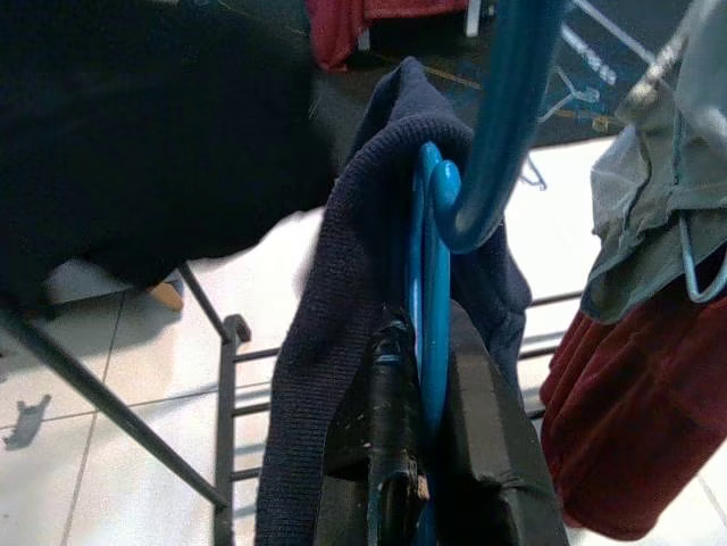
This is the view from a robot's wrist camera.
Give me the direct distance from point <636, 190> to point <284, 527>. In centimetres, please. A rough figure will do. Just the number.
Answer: 39
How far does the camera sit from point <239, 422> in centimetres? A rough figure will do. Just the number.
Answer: 86
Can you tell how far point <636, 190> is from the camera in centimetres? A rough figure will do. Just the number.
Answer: 38
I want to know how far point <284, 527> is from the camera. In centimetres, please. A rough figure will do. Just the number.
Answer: 10
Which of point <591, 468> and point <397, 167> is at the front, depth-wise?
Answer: point <397, 167>
